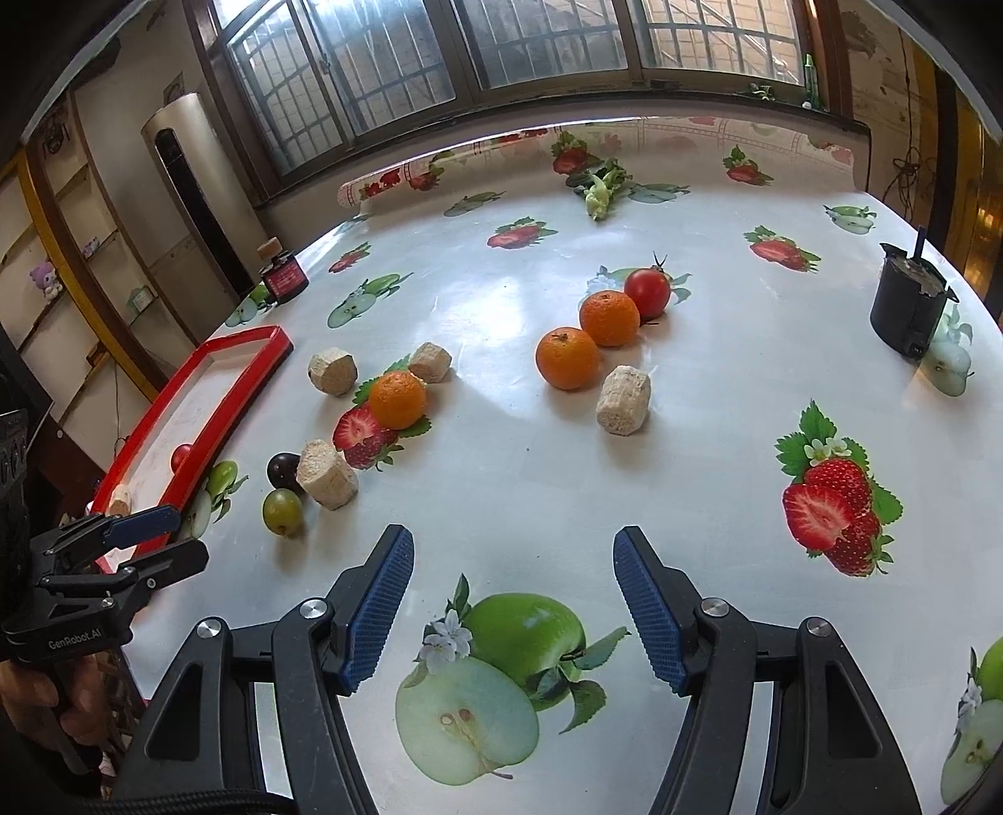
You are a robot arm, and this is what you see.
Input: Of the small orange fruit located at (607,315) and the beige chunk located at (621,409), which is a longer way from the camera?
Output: The small orange fruit
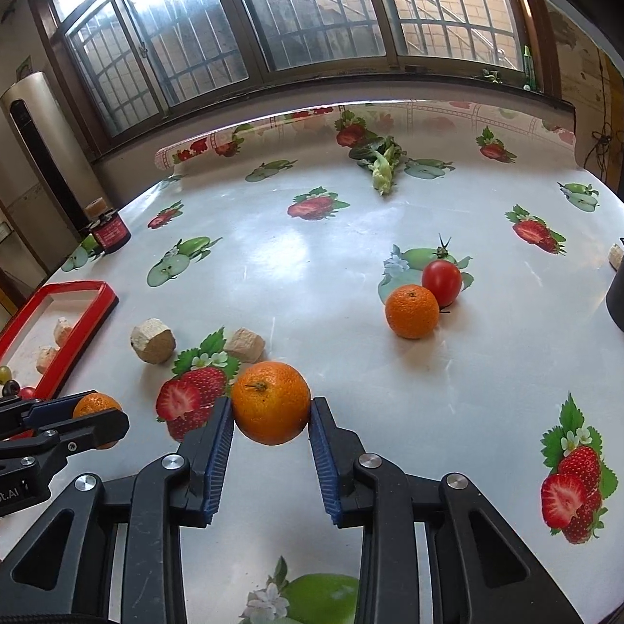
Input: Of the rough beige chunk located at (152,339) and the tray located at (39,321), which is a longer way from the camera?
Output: The tray
